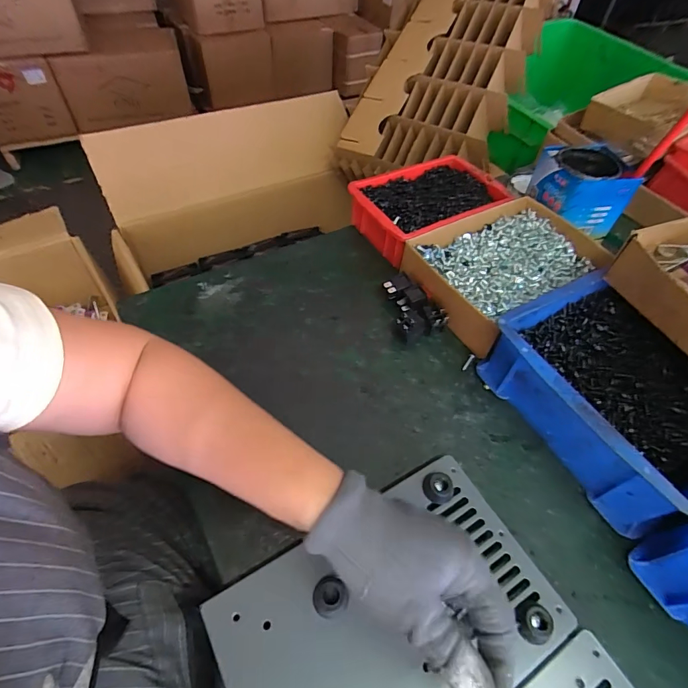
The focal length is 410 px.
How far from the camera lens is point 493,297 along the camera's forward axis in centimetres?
47.5

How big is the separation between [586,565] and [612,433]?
4.46 inches

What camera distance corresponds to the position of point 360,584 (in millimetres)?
220

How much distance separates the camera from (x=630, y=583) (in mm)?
325

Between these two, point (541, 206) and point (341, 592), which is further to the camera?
point (541, 206)

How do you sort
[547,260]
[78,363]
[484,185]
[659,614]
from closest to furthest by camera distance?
[78,363]
[659,614]
[547,260]
[484,185]

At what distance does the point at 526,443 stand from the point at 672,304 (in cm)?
17.6

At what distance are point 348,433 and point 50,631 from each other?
246mm

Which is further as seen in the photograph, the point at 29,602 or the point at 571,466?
the point at 571,466

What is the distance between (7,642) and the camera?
18.7cm

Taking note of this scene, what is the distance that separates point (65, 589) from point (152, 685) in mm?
134

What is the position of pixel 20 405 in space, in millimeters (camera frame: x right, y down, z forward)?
(-177, 34, 223)

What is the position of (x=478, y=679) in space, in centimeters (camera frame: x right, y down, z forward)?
(6.9, 17.1, 20.9)

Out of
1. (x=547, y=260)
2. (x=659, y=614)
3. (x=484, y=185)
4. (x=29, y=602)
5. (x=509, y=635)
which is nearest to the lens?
(x=29, y=602)

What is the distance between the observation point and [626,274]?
1.293 feet

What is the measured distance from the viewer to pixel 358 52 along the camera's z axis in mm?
2209

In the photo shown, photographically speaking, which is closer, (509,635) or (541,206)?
(509,635)

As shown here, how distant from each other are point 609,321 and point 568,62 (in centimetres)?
113.2

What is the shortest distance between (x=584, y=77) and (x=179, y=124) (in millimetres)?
1129

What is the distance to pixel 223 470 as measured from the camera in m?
0.268

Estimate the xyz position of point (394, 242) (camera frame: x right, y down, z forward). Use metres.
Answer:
(0.062, -0.124, 0.501)

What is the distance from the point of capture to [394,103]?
81.7 centimetres

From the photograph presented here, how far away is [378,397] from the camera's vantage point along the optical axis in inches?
16.40
